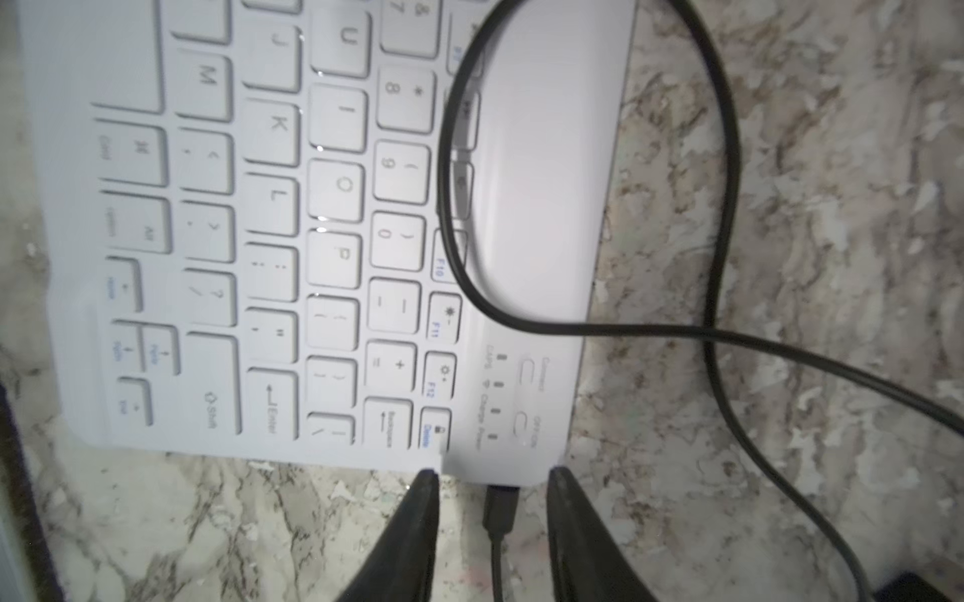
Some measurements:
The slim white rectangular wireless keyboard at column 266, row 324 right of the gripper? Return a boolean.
False

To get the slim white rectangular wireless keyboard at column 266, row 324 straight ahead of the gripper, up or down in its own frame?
Up

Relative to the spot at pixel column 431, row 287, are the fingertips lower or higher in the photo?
Lower

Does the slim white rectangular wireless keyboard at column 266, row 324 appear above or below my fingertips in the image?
Above

